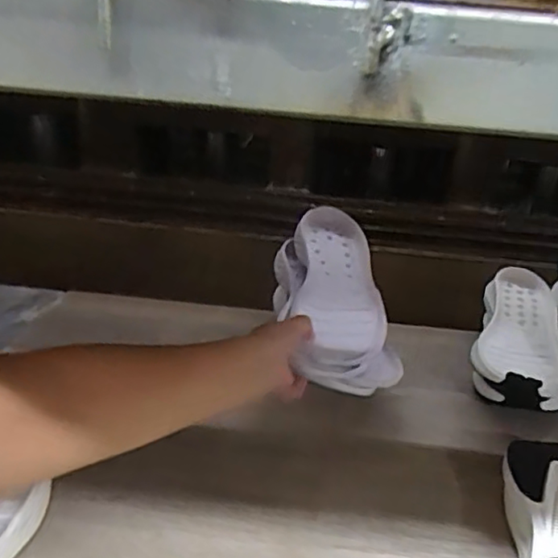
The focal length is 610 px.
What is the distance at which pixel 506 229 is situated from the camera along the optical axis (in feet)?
6.784

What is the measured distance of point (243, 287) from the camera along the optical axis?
151.1cm

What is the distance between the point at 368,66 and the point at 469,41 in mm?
26

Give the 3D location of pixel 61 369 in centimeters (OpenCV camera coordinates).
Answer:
(-14.6, 6.1, 41.5)

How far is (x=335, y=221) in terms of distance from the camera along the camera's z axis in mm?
827

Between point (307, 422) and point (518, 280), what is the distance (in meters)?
0.407

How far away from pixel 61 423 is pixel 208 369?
0.125m

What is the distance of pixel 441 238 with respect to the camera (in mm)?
1872

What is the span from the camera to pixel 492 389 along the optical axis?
2.157 ft

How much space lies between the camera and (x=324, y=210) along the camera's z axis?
2.733 ft

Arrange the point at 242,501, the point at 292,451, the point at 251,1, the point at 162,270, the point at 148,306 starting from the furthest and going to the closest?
the point at 162,270
the point at 148,306
the point at 292,451
the point at 242,501
the point at 251,1

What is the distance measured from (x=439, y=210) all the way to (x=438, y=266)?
523mm

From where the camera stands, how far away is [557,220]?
2.023m

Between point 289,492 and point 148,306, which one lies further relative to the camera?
point 148,306

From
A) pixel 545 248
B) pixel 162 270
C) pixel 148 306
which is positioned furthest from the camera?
pixel 545 248

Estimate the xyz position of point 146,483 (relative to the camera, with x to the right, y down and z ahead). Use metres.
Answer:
(-0.116, 0.182, 0.538)

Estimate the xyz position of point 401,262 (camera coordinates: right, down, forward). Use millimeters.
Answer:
(311, -40, 1527)

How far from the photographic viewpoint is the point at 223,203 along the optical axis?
2.073 meters

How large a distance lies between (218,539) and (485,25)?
0.438 meters

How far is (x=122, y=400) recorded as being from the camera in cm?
42.7

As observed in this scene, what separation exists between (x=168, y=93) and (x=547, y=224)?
2.066 m

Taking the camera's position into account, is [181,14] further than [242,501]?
No
